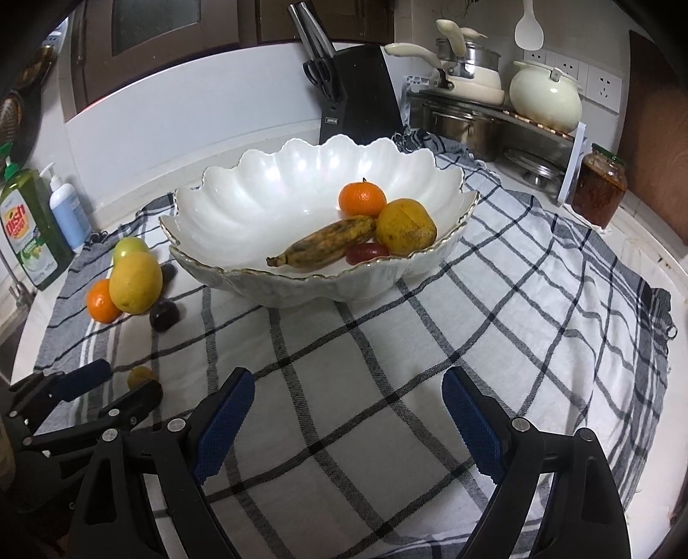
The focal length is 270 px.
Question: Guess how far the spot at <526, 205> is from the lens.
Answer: 0.307 m

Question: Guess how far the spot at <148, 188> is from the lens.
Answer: 0.365 m

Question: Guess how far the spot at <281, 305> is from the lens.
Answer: 0.164 m

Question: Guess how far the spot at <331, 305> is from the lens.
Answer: 0.201 m

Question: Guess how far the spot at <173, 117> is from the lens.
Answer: 0.321 m

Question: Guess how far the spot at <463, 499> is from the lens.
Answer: 0.104 m

